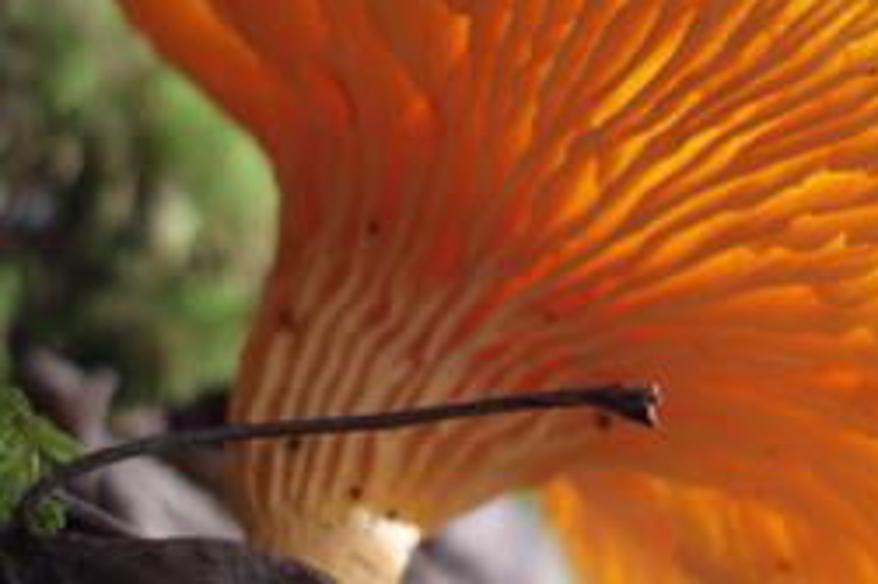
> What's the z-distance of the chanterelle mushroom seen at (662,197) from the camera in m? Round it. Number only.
0.13
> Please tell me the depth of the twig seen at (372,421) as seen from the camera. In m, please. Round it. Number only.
0.11
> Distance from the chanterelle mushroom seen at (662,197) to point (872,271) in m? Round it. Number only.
0.01
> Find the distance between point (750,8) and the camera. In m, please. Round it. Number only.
0.12
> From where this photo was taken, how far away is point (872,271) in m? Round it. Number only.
0.13
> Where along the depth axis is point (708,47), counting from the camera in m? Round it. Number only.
0.13
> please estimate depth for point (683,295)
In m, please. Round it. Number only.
0.14
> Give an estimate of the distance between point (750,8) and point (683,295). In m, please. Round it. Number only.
0.02
